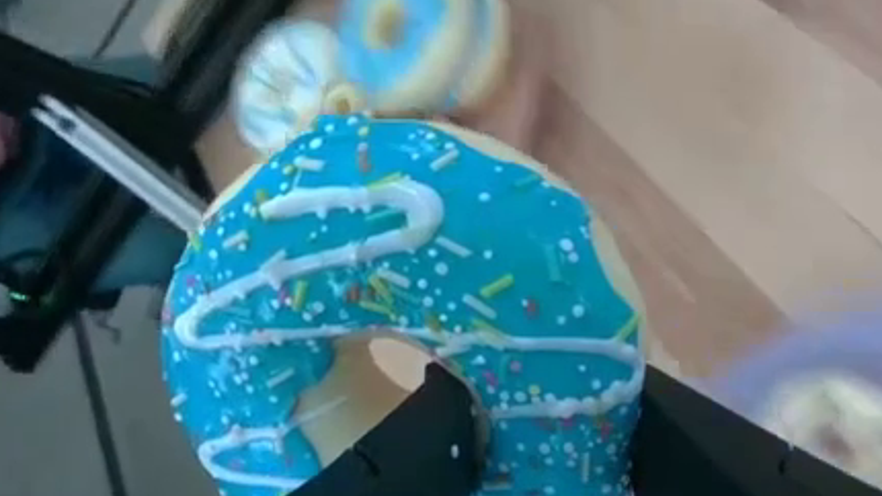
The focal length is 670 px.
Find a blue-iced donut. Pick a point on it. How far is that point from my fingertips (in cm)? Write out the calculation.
Where the fingertips would meet: at (550, 385), depth ≈ 10.9 cm
Blue-iced donut: at (396, 232), depth ≈ 8.7 cm
Forward = object depth - fingertip depth = 8.7 - 10.9 = -2.2 cm
Right of the fingertips ≈ -2.2 cm
Down from the fingertips ≈ -2.4 cm
Straight-line distance = √(forward² + right² + down²) = √((-2.2)² + (-2.2)² + (-2.4)²) = 3.9 cm
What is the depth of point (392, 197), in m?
0.087
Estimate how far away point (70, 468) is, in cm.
196.0
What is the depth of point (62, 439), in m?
2.024
